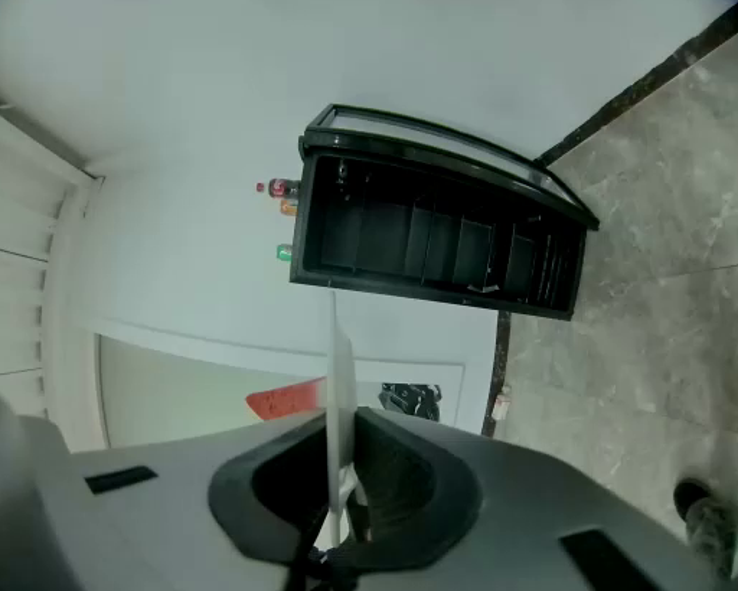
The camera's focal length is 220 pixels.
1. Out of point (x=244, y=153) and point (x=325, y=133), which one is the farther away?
point (x=244, y=153)
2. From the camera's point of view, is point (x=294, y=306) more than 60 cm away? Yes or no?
Yes.
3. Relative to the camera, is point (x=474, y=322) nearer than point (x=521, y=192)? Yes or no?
No.
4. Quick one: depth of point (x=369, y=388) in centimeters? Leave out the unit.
101.0
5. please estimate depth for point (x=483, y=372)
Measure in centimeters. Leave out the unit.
106.0
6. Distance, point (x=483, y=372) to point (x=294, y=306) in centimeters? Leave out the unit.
101.5
